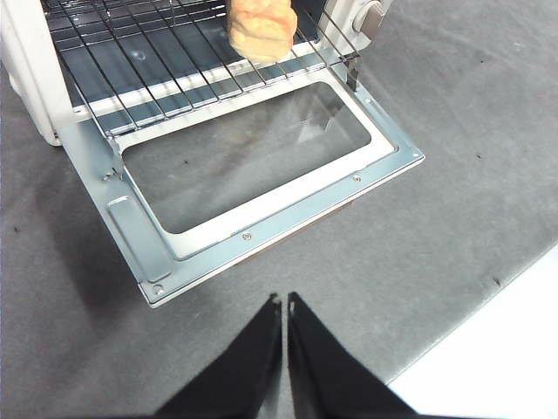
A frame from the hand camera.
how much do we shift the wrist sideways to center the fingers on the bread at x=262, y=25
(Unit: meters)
Left 0.018 metres
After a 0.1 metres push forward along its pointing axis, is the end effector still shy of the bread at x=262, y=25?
Yes
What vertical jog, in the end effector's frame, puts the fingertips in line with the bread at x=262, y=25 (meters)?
Up 0.098 metres
